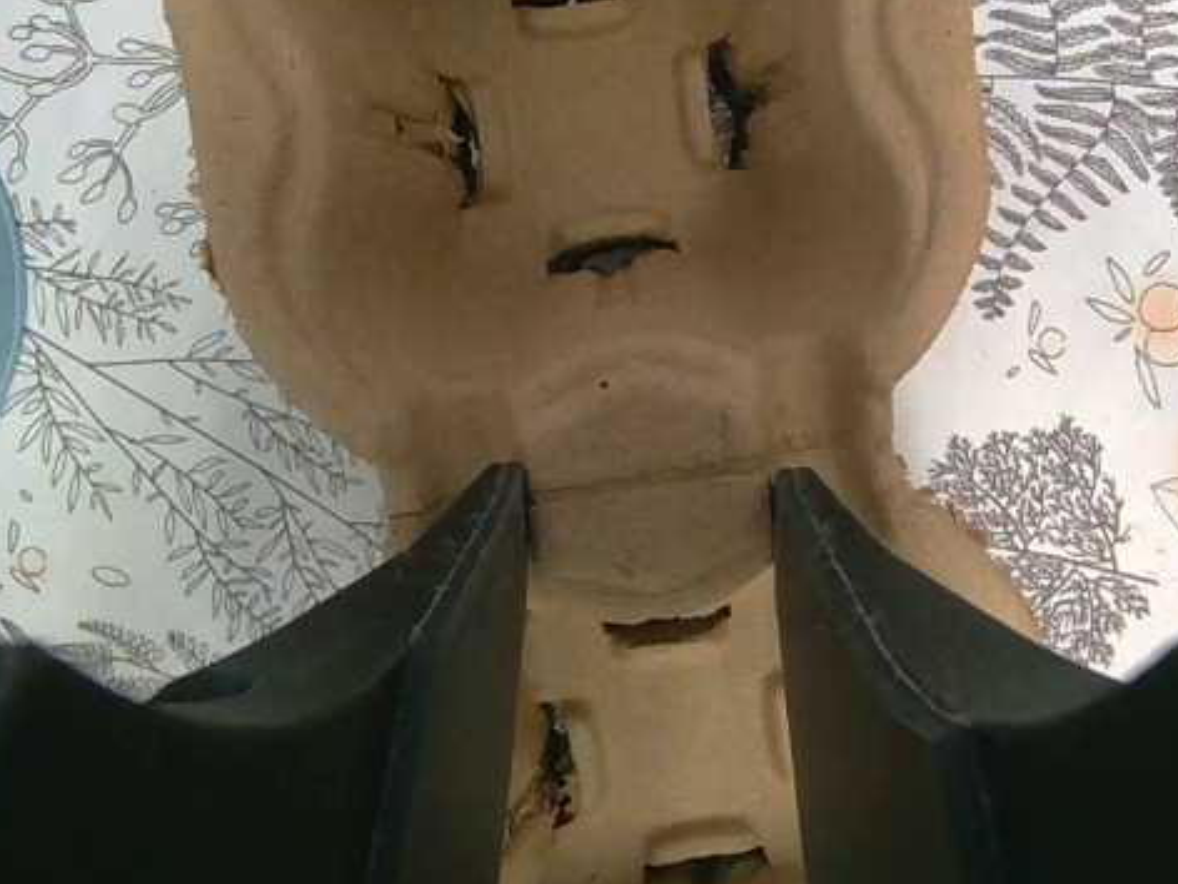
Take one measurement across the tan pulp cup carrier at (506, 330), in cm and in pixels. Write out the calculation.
Physical size ≈ 9.7 cm
Opposite edges: (258, 355), (961, 286)
Size in the image = √((961 - 258)² + (355 - 286)²) = 706 px
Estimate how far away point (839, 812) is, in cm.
8.9
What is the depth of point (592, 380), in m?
0.147
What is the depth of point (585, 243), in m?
0.178
